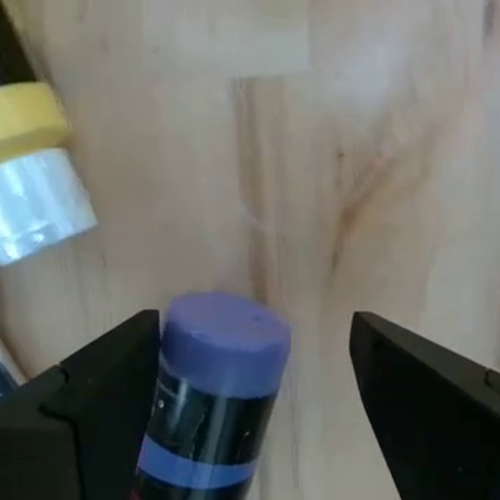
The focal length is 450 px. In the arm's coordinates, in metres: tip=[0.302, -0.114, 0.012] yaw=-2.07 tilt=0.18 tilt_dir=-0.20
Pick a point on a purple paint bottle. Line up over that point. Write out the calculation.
Purple paint bottle: at (224, 335)
Spot straight below the gripper: (257, 328)
Error right in the image ≈ -0.008 m
Error up in the image ≈ 0.002 m
Image right, in the arm's axes = (cos(yaw), sin(yaw)) = (cos(-2.07), sin(-2.07)) = (-0.479, -0.878)
Image up, in the arm's axes = (-sin(yaw), cos(yaw)) = (0.878, -0.479)
Move = error right * image right + error up * image up = -0.008 * (-0.479, -0.878) + 0.002 * (0.878, -0.479) = (0.006, 0.006) m
Goal = tip + move = (0.302, -0.114) + (0.006, 0.006) = (0.308, -0.108) m
Length of the move = sqrt(0.006^2 + 0.006^2) = 0.008 m
Lined up before the move (within 0.02 m)? 0.008 < 0.02, so yes
